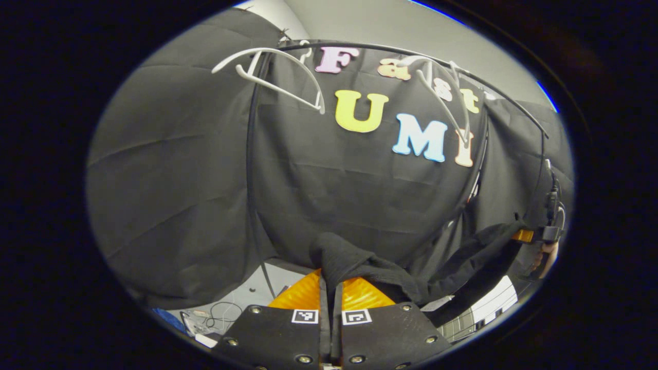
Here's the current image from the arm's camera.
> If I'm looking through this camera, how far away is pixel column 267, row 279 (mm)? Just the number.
570
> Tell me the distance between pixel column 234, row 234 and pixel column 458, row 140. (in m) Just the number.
1.488
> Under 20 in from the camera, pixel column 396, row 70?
no
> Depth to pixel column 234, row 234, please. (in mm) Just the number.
810
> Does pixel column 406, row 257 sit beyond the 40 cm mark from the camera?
yes
